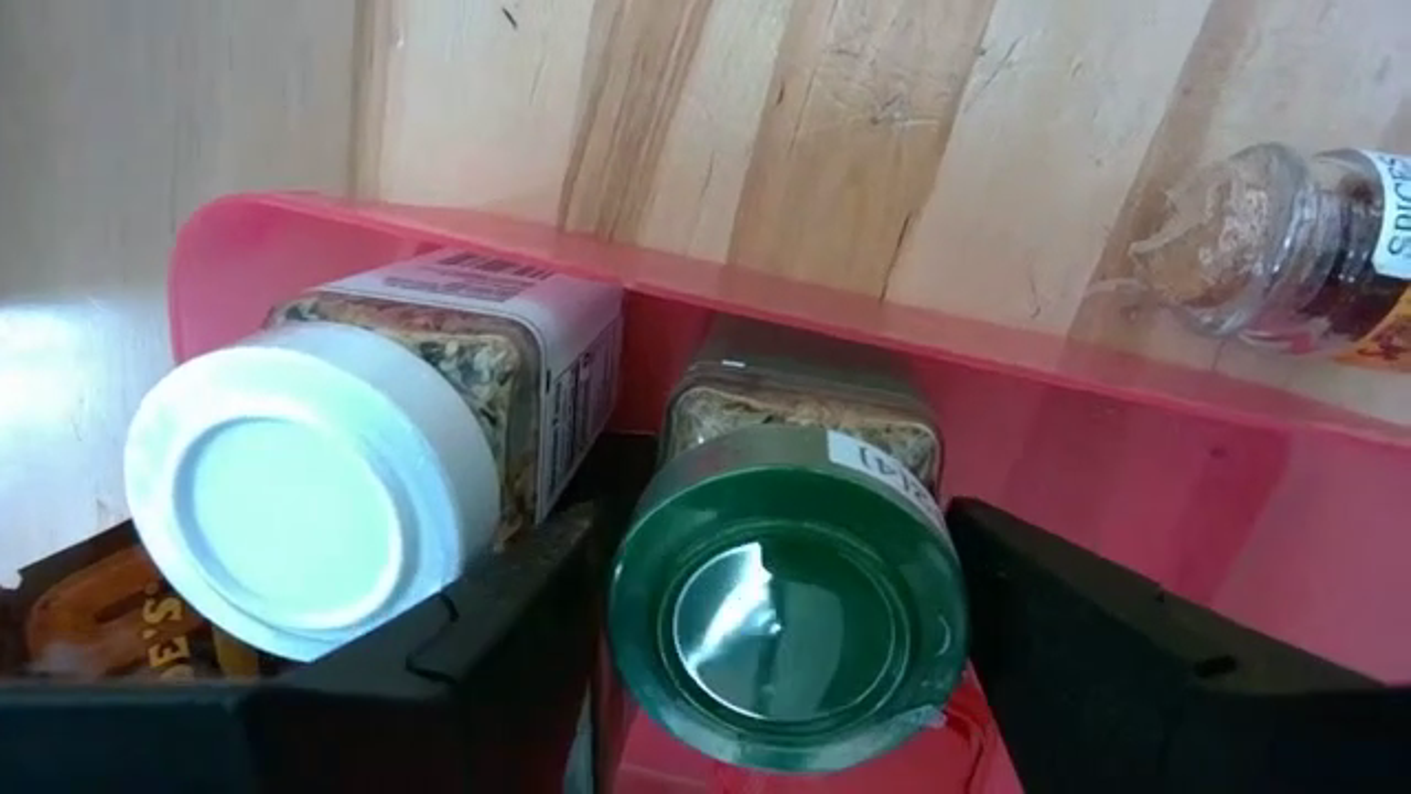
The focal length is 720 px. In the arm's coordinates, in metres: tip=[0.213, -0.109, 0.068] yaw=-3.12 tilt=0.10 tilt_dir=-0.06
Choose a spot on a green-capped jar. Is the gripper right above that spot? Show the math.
Green-capped jar: at (790, 629)
Going straight down, the gripper lands at: (777, 528)
Error right in the picture: about 0.002 m
Error up in the picture: about 0.001 m
Picture right, in the arm's axes = (cos(yaw), sin(yaw)) = (cos(-3.12), sin(-3.12)) = (-1.000, -0.022)
Picture up, in the arm's axes = (-sin(yaw), cos(yaw)) = (0.022, -1.000)
Move = error right * picture right + error up * picture up = 0.002 * (-1.000, -0.022) + 0.001 * (0.022, -1.000) = (-0.002, -0.001) m
Goal = tip + move = (0.213, -0.109) + (-0.002, -0.001) = (0.211, -0.110) m
Length of the move = sqrt((-0.002)^2 + (-0.001)^2) = 0.002 m
Lined up (within 0.02 m)? 0.002 < 0.02, so yes
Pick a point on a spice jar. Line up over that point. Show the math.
Spice jar: at (1271, 256)
Going straight down, the gripper lands at: (777, 528)
Error right in the picture: about 0.092 m
Error up in the picture: about 0.035 m
Picture right, in the arm's axes = (cos(yaw), sin(yaw)) = (cos(-3.12), sin(-3.12)) = (-1.000, -0.022)
Picture up, in the arm's axes = (-sin(yaw), cos(yaw)) = (0.022, -1.000)
Move = error right * picture right + error up * picture up = 0.092 * (-1.000, -0.022) + 0.035 * (0.022, -1.000) = (-0.091, -0.037) m
Goal = tip + move = (0.213, -0.109) + (-0.091, -0.037) = (0.122, -0.146) m
Length of the move = sqrt((-0.091)^2 + (-0.037)^2) = 0.098 m
Lined up to begin with (within 0.02 m)? 0.098 >= 0.02, so no
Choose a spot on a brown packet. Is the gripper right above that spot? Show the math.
Brown packet: at (100, 620)
Going straight down, the gripper lands at: (777, 528)
Error right in the picture: about -0.097 m
Error up in the picture: about -0.009 m
Picture right, in the arm's axes = (cos(yaw), sin(yaw)) = (cos(-3.12), sin(-3.12)) = (-1.000, -0.022)
Picture up, in the arm's axes = (-sin(yaw), cos(yaw)) = (0.022, -1.000)
Move = error right * picture right + error up * picture up = -0.097 * (-1.000, -0.022) + (-0.009) * (0.022, -1.000) = (0.097, 0.011) m
Goal = tip + move = (0.213, -0.109) + (0.097, 0.011) = (0.310, -0.098) m
Length of the move = sqrt(0.097^2 + 0.011^2) = 0.098 m
Lined up (within 0.02 m)? 0.098 >= 0.02, so no
